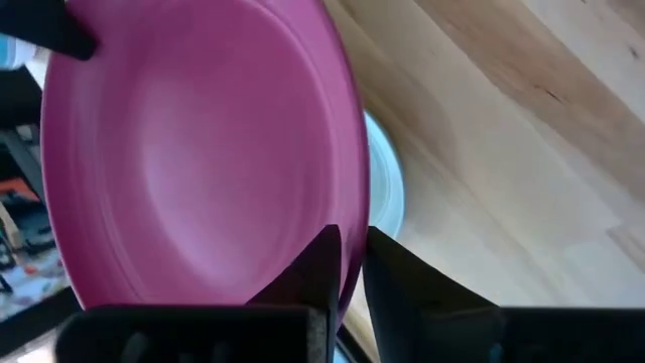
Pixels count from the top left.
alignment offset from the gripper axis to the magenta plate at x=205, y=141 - 6.9 centimetres to the left and 2.0 centimetres up
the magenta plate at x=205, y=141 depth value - 16.0 centimetres
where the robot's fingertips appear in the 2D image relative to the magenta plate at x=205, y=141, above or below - below
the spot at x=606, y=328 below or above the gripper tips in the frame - below
